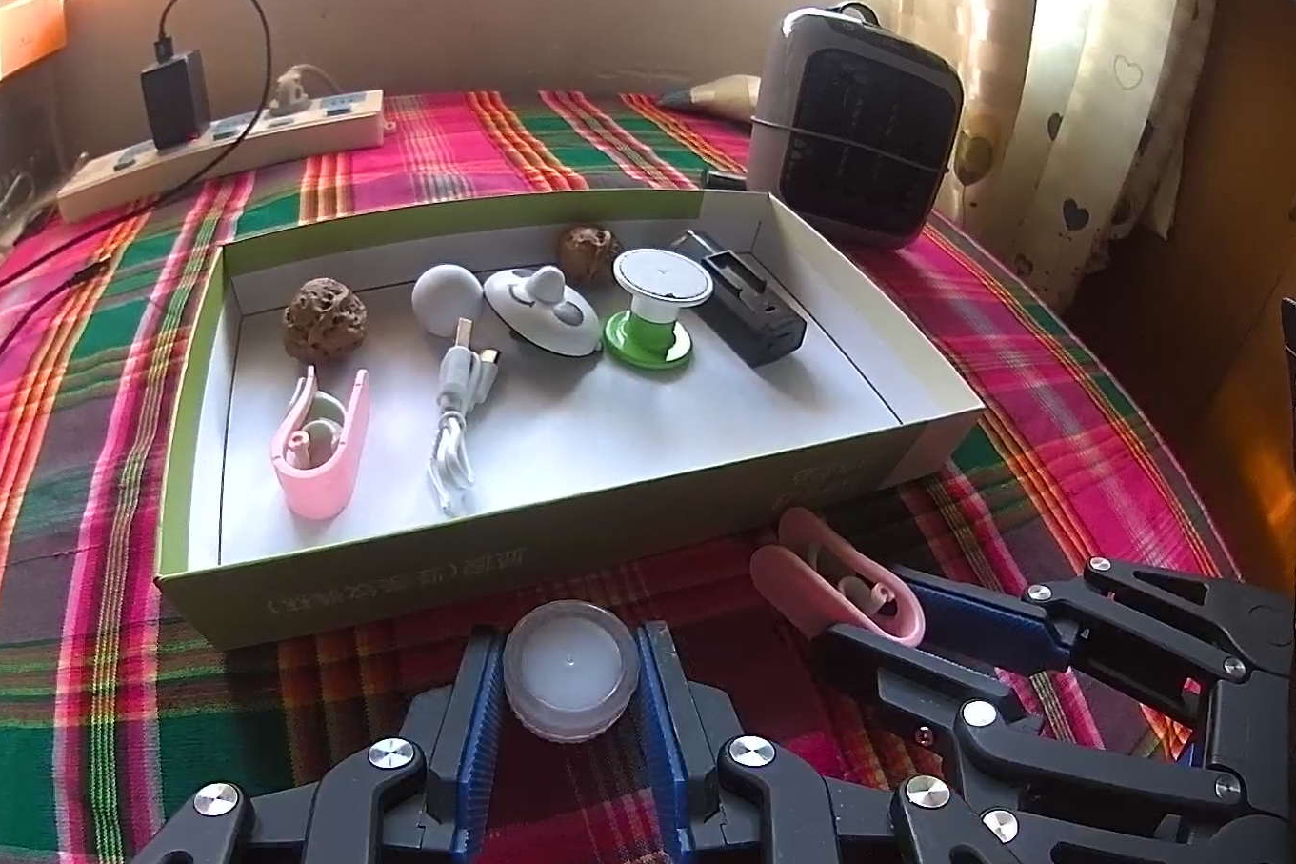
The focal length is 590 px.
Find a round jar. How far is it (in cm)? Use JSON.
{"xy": [569, 670], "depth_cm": 11.0}
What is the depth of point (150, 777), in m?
0.10
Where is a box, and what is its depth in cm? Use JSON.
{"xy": [339, 596], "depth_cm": 12.2}
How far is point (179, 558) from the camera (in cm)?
11.1
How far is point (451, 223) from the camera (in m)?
0.21
